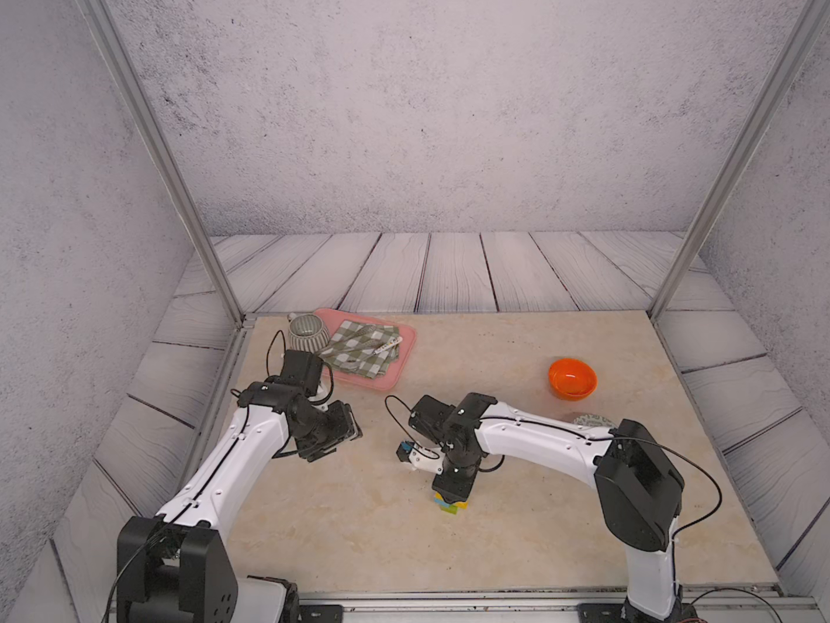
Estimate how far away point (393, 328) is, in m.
1.19
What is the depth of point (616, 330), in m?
1.22
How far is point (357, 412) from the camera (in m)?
1.04
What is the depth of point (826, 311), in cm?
74.5
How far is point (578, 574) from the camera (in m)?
0.81
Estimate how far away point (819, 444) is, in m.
0.77
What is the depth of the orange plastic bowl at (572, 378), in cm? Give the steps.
Physical size: about 10.7 cm
Edges: (556, 361), (589, 394)
Size in pixels = sqrt((589 - 556)^2 + (394 - 361)^2) = 47 px
Focal length: about 440 px
Distance from the camera = focal length * physical size / size in pixels = 440 * 10.7 / 47 = 100.2 cm
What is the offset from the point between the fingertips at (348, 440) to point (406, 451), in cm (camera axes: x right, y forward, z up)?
11.2, -4.4, -1.0
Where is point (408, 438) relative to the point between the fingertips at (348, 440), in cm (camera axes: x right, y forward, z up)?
11.6, -4.8, 1.4
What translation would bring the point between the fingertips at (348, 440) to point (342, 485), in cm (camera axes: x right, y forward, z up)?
-2.7, 8.3, -11.0
